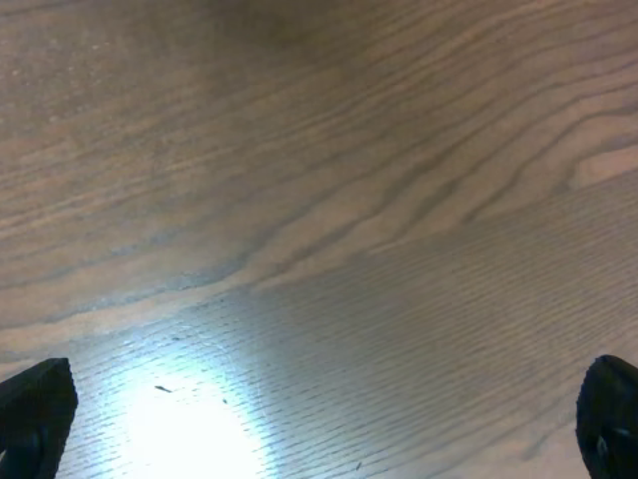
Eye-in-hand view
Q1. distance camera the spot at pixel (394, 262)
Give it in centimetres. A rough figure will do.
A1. 29 cm

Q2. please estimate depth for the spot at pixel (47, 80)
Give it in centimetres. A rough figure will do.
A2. 23 cm

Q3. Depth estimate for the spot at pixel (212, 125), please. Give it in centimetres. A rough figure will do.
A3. 25 cm

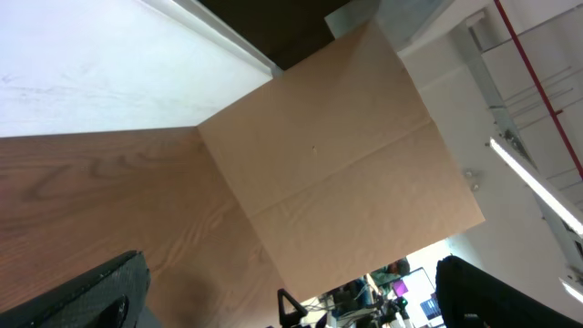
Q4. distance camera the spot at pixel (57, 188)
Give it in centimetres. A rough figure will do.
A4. 53 cm

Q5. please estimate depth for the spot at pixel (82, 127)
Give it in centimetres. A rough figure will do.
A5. 61 cm

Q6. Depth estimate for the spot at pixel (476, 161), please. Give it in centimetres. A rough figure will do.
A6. 335 cm

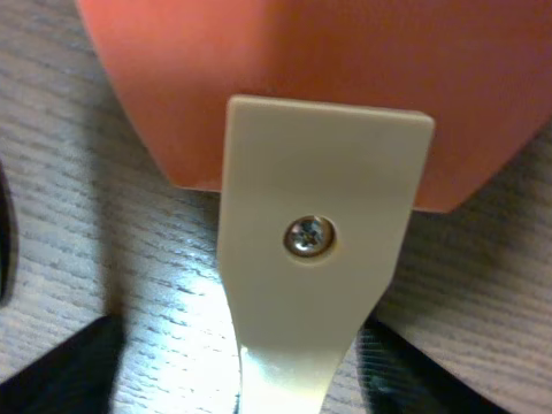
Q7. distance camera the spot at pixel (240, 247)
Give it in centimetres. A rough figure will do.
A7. 7 cm

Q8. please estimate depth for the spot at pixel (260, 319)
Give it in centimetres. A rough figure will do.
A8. 7 cm

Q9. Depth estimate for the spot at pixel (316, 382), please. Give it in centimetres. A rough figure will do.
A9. 8 cm

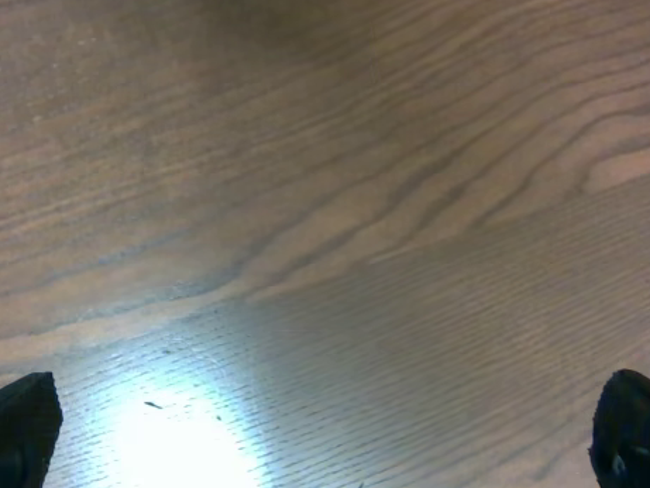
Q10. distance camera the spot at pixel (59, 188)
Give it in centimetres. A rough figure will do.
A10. 24 cm

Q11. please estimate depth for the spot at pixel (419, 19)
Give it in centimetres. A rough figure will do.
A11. 27 cm

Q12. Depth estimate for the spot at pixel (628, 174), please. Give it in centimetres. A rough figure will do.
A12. 31 cm

